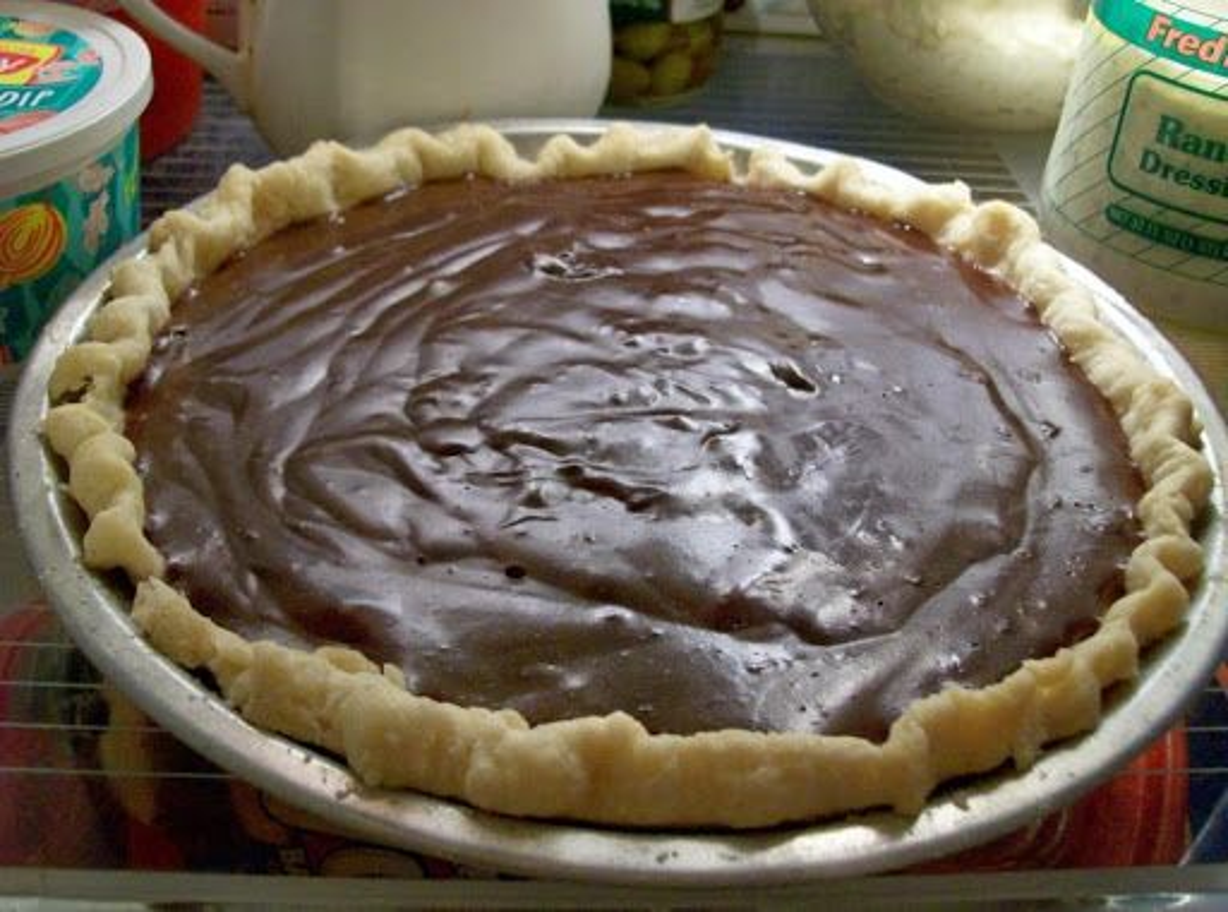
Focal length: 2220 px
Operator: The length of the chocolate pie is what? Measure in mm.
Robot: around 243mm
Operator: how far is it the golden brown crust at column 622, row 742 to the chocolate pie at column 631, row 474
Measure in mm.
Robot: around 90mm
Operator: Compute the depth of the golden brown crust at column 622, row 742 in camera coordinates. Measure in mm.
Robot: around 398mm
